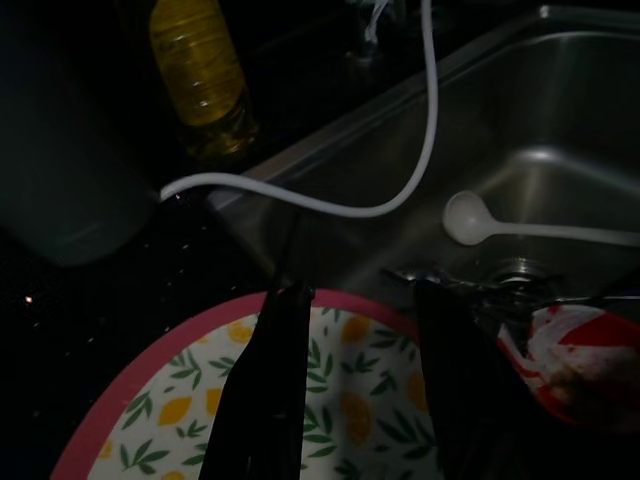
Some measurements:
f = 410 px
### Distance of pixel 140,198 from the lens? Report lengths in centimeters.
Pixel 140,198 sits about 33.0 cm away.

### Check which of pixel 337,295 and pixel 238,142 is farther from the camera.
My answer is pixel 238,142.

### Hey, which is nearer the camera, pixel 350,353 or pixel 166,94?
Should be pixel 350,353.

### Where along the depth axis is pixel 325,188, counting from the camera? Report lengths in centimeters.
It's 44.1 cm away.

